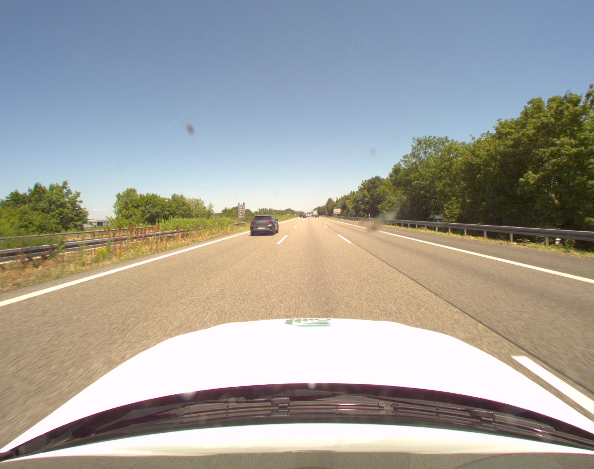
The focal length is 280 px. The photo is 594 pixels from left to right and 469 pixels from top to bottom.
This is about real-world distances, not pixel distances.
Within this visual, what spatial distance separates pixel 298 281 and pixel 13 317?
4.79m

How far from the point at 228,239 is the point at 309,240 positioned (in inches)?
207

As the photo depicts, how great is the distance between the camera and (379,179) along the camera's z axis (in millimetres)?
54164

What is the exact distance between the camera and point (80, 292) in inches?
239

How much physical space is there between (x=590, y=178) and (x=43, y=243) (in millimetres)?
23091

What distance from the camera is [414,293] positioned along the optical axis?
17.4 ft

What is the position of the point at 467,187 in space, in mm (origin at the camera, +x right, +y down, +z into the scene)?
(14006, -3837, 22557)

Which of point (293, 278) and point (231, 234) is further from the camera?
point (231, 234)

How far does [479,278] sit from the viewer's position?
6266mm

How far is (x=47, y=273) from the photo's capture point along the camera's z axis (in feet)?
25.4

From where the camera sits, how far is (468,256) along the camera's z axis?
936 cm

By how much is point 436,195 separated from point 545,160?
13.2 m

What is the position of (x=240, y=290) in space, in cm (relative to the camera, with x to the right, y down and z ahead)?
(-114, 110, 587)

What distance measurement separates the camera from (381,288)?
5830 millimetres

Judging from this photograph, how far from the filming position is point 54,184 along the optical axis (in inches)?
1520

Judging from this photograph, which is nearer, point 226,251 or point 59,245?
point 59,245

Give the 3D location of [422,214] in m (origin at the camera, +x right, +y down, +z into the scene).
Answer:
(14.76, -2.33, 32.70)

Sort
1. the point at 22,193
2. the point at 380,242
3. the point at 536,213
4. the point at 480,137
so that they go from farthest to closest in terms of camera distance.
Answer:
the point at 22,193, the point at 480,137, the point at 536,213, the point at 380,242

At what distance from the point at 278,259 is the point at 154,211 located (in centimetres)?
5668

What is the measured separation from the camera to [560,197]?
15.1m

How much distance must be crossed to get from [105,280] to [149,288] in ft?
5.90

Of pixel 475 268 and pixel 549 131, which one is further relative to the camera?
pixel 549 131

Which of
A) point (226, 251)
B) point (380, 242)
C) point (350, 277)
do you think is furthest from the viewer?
point (380, 242)
